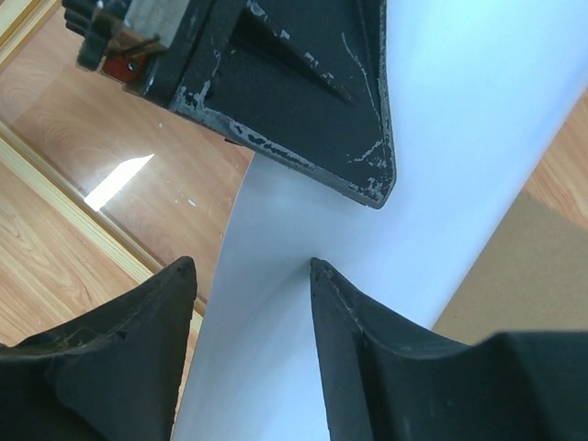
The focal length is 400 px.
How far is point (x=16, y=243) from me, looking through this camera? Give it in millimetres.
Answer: 323 millimetres
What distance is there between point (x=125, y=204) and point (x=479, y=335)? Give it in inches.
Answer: 13.5 inches
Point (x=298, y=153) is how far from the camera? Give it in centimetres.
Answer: 10.1 centimetres
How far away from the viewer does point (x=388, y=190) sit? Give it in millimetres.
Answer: 128 millimetres
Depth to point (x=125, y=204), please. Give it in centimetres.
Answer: 33.0 centimetres
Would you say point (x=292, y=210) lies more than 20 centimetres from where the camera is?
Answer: no
